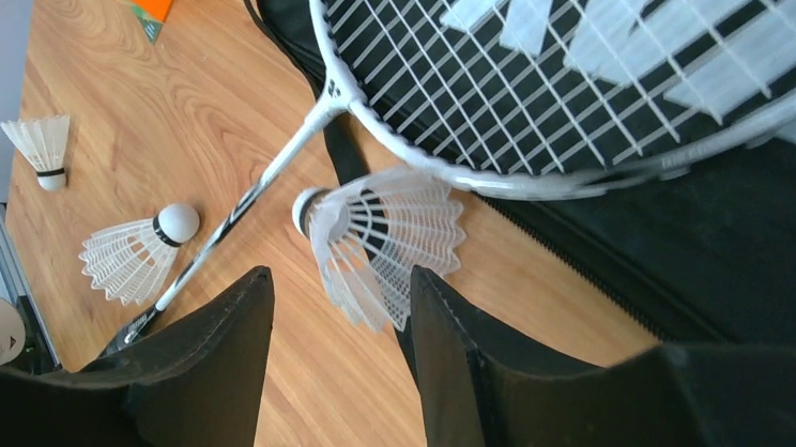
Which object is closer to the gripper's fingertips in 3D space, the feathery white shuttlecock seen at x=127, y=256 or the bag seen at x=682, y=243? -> bag
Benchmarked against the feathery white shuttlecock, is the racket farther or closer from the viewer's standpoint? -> closer
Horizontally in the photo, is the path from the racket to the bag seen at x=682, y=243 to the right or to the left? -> right
